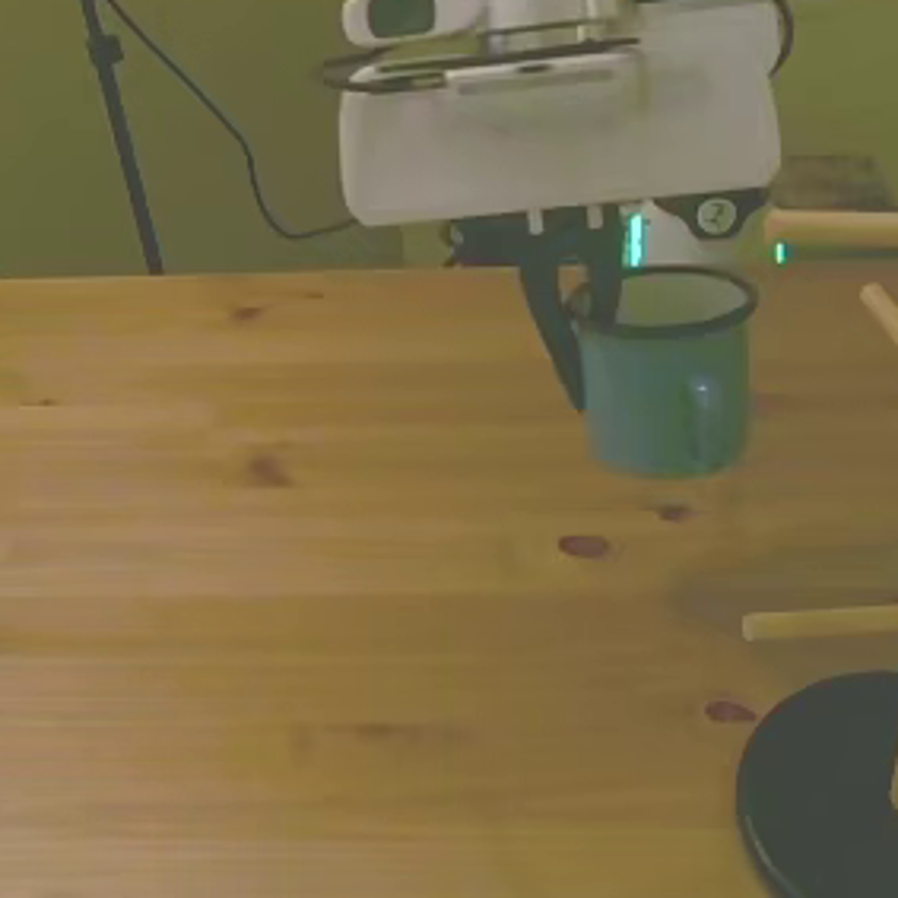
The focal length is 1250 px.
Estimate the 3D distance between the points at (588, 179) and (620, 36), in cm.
6.4
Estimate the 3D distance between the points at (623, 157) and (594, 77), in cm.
3.7
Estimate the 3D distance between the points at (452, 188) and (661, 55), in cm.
11.1
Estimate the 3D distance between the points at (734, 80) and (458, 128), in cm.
12.5
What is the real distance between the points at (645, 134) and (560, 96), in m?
0.042
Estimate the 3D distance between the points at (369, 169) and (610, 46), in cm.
12.3
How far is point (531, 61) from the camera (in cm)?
54.1
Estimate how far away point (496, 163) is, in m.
0.567
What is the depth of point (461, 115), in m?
0.565
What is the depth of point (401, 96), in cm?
56.6
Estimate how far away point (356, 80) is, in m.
0.557
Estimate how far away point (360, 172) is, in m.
0.573
